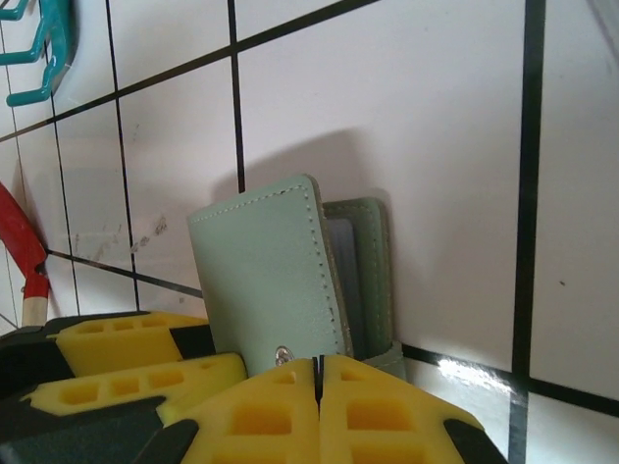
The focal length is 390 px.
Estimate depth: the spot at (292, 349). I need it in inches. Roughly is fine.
around 5 inches
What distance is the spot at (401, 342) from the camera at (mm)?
around 113 millimetres
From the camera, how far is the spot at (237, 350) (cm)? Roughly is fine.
around 14 centimetres
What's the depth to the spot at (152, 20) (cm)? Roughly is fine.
around 18 centimetres
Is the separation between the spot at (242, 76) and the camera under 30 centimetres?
yes
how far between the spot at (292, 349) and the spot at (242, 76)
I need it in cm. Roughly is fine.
around 10 centimetres
